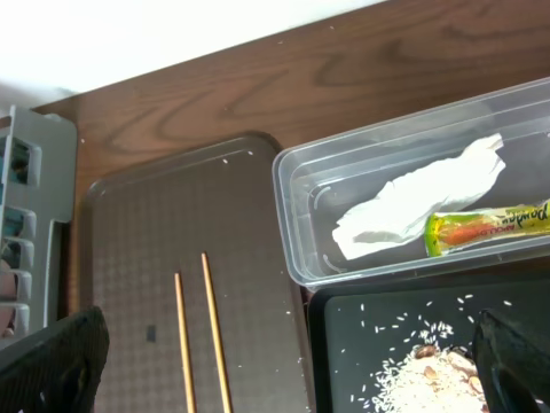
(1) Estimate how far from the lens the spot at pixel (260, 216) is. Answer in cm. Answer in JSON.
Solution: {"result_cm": 45.8}
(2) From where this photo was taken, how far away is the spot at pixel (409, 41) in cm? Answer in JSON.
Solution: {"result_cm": 45.8}
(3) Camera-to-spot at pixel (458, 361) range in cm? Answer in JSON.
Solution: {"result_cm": 35.5}
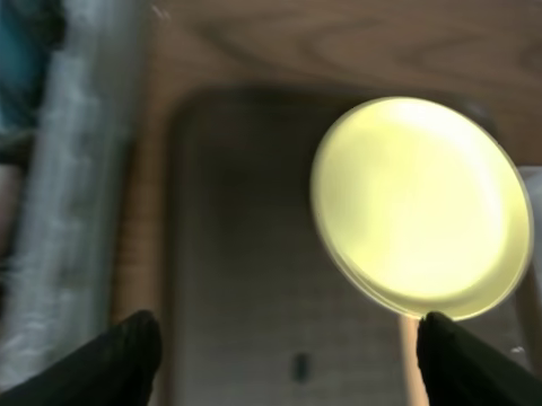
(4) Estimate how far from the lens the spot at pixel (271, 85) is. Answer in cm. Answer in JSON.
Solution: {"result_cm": 32.3}
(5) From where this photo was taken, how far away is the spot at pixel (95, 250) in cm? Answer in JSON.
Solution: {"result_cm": 23.1}
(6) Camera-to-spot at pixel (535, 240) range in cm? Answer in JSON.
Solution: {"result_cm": 30.8}
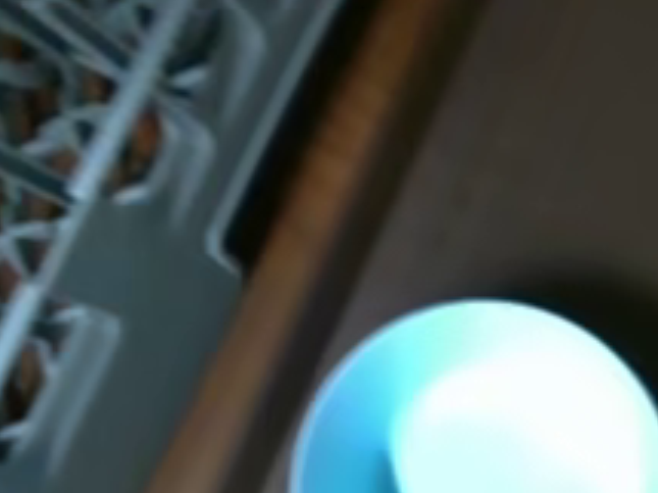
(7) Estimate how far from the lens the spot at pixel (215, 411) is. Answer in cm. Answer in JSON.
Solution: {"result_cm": 38.7}
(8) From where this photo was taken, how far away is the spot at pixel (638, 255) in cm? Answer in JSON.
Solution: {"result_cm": 34.3}
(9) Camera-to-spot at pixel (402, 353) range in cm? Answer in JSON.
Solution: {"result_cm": 33.1}
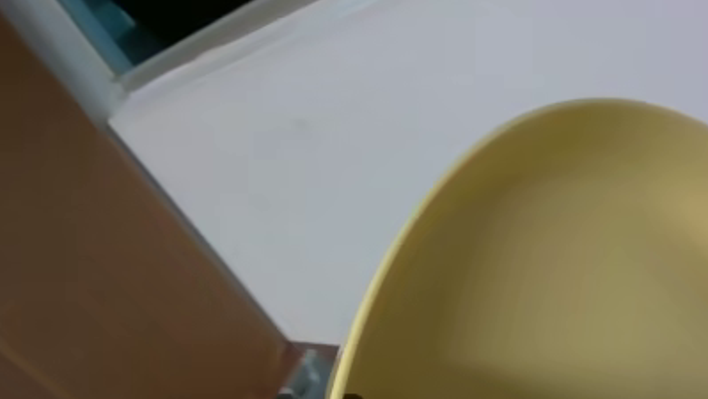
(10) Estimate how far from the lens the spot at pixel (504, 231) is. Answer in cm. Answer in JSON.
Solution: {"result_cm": 14.3}
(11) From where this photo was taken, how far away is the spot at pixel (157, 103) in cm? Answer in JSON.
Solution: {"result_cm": 51.9}
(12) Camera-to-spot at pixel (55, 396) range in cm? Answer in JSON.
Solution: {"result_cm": 50.0}
